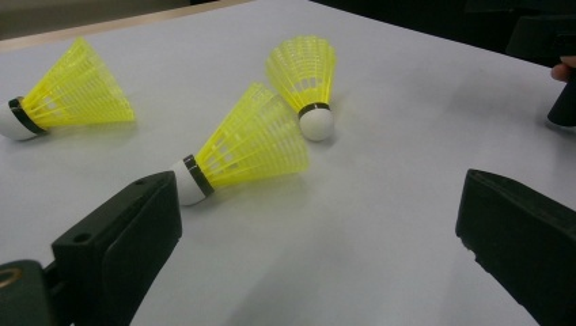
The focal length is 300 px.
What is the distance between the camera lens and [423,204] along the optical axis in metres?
0.20

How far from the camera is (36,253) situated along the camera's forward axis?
0.489ft

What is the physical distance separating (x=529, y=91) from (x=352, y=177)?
0.908 feet

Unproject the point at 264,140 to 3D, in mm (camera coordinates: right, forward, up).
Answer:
(-14, 167, 13)

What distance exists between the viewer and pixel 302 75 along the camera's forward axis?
23.7 centimetres

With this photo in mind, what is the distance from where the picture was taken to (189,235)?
164mm

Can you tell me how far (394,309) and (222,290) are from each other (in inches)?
3.34

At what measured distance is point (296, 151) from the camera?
0.570 feet

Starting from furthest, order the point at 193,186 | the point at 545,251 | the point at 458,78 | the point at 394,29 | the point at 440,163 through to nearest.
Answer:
the point at 394,29
the point at 458,78
the point at 440,163
the point at 193,186
the point at 545,251

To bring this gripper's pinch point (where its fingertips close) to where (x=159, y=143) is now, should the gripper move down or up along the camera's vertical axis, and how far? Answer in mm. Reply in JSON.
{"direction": "up", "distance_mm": 22}

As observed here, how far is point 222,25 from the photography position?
16.32 inches

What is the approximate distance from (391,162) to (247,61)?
20.2 cm

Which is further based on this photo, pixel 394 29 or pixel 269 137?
pixel 394 29

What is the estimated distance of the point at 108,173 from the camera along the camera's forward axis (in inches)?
7.63

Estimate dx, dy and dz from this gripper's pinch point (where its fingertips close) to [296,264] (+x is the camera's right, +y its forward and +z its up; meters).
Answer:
(-0.005, 0.044, -0.046)

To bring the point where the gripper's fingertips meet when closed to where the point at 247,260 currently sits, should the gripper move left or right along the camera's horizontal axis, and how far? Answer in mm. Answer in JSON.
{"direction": "left", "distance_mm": 31}

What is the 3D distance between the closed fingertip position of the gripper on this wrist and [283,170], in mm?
68

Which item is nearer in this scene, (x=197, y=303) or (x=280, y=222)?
(x=197, y=303)

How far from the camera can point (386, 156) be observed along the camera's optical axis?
23.1cm

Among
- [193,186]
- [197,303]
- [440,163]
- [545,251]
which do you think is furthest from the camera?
[440,163]

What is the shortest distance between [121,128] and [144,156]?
41 mm

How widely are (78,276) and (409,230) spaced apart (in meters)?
0.17

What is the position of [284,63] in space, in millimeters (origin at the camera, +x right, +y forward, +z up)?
(-3, 240, 82)

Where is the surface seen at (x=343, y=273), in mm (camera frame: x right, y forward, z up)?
(29, 155, -58)

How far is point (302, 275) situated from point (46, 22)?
4.824 ft

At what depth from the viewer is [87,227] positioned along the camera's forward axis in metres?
0.06

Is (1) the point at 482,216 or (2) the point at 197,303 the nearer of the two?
(1) the point at 482,216
